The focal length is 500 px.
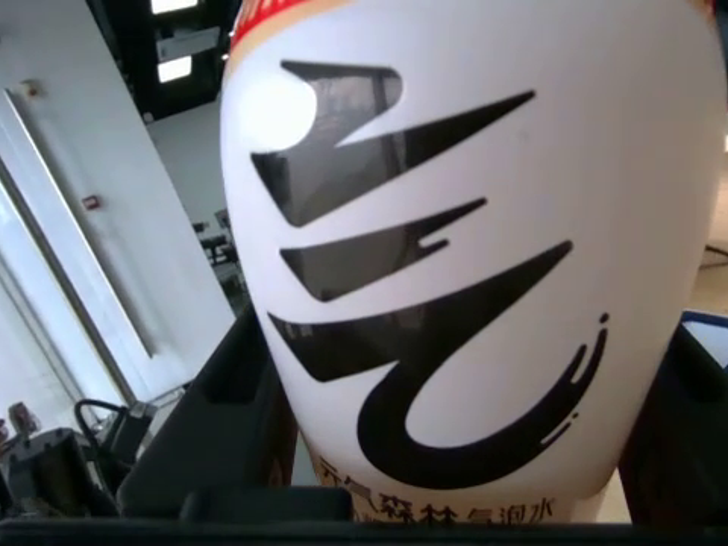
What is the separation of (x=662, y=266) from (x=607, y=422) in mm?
26

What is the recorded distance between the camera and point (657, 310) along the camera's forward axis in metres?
0.064

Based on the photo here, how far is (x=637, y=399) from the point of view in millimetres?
74

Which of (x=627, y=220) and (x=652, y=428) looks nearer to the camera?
(x=627, y=220)

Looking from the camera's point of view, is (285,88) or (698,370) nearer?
(285,88)

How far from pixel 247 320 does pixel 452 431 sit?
0.048 metres

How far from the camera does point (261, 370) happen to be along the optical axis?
9.1 cm

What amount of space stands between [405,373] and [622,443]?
4.3 centimetres

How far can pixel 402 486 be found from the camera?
0.076m

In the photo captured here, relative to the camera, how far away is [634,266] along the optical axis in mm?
59

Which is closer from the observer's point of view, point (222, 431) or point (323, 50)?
point (323, 50)

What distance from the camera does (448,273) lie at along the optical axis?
0.058 m

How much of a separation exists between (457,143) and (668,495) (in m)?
0.064

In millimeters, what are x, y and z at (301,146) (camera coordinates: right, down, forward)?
(-7, -15, 59)

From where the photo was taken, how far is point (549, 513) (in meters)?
0.079

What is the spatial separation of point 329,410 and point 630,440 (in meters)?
0.055

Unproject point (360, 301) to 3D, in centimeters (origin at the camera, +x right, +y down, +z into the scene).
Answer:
(0.0, 0.3, 6.3)

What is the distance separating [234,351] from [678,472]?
2.97 inches

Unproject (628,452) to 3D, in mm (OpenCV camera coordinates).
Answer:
(48, 33, 87)

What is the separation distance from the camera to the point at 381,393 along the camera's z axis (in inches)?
2.69

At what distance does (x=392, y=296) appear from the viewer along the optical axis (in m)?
0.061
